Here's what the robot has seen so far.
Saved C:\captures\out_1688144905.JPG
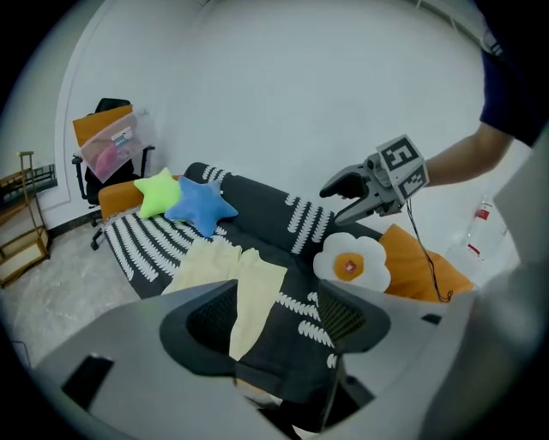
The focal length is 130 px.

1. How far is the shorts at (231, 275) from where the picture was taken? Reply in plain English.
The camera is 16.9 in from the shorts at (231, 275).
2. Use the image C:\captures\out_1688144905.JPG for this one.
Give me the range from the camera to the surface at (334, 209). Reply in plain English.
25.7 in or so.
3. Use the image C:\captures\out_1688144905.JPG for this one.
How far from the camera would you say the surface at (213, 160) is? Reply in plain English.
It's 32.0 in away.
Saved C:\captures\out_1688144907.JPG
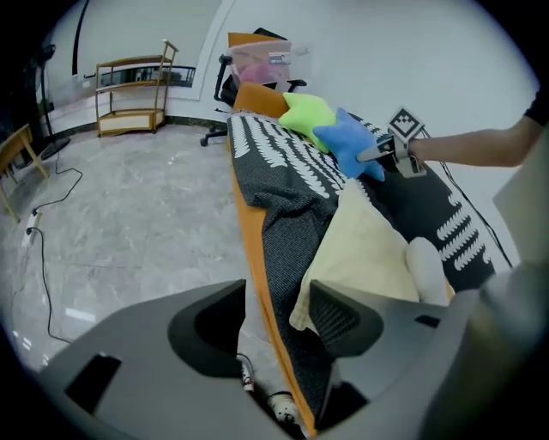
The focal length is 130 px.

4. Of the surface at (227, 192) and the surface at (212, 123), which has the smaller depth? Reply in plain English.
The nearer one is the surface at (227, 192).
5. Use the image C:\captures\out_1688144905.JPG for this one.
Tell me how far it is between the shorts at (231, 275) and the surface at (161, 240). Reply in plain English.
13.5 in
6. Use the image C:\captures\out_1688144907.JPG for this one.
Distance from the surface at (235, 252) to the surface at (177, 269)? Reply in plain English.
I'd say 8.9 in.
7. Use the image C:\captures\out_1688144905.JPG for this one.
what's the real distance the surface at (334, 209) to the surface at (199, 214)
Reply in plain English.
I get 26.8 in.
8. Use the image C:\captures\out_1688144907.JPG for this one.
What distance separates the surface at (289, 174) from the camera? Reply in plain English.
I'd estimate 9.8 in.
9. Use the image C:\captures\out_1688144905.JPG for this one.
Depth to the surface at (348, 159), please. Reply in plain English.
About 21.8 in.
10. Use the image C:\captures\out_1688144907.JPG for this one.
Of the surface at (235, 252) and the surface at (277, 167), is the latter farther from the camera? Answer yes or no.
No.
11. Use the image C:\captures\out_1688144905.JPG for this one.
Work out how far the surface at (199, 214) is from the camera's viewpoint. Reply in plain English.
Approximately 22.2 in.
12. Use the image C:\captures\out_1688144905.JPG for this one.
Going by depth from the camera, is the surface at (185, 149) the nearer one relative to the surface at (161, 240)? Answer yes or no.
No.
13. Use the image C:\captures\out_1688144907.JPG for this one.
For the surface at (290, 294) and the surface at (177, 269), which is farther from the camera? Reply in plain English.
The surface at (177, 269) is further away.
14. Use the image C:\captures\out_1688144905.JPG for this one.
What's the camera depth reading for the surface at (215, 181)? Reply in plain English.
Around 28.6 in.
